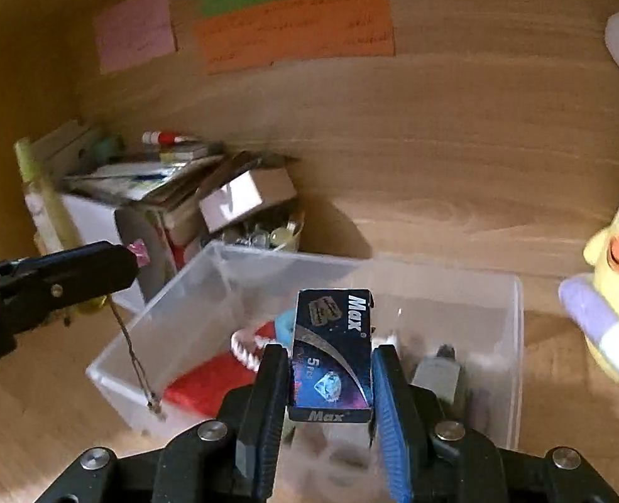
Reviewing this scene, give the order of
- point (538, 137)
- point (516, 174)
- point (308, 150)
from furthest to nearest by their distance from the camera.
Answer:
1. point (308, 150)
2. point (516, 174)
3. point (538, 137)

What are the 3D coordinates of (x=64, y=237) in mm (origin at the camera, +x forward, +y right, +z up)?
(364, -268, 17)

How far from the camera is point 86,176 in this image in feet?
1.285

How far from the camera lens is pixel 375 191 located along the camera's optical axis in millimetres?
375

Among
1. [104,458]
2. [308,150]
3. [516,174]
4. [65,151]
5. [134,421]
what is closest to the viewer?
[104,458]

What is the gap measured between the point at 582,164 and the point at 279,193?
0.286m

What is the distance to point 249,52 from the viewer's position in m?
0.347

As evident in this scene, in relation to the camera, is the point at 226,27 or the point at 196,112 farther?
the point at 196,112

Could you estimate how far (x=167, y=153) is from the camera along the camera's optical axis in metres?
0.393

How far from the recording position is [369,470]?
19.5cm

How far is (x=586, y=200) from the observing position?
0.919 ft

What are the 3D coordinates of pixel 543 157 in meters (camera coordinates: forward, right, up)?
(0.283, 0.199, 0.082)

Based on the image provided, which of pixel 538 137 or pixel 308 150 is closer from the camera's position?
pixel 538 137

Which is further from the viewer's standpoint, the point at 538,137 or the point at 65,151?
the point at 65,151

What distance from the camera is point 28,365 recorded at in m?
0.344

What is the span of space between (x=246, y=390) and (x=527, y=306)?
0.996 ft

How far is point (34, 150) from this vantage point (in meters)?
0.398

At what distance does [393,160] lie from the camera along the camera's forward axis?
1.147 feet

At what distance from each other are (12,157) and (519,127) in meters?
0.591

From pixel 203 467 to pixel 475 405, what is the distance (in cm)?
23.1

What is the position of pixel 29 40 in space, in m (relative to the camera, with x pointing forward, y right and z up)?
(0.378, -0.395, 0.298)

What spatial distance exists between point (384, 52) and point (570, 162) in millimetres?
187

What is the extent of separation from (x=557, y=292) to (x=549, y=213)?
0.253 feet
